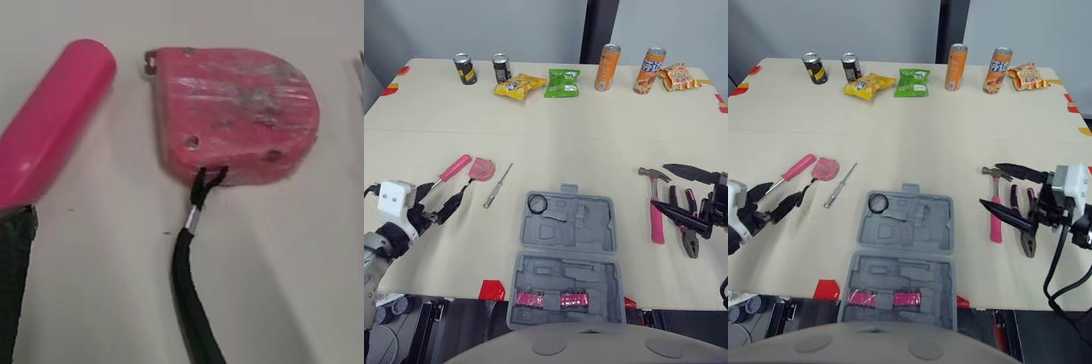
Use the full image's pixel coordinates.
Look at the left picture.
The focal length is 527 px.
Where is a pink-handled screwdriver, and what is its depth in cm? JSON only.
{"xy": [40, 130], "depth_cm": 16.3}
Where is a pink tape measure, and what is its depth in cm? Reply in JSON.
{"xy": [237, 113], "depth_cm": 17.9}
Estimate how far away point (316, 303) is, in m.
0.147
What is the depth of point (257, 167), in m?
0.175
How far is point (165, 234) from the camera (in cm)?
16.0
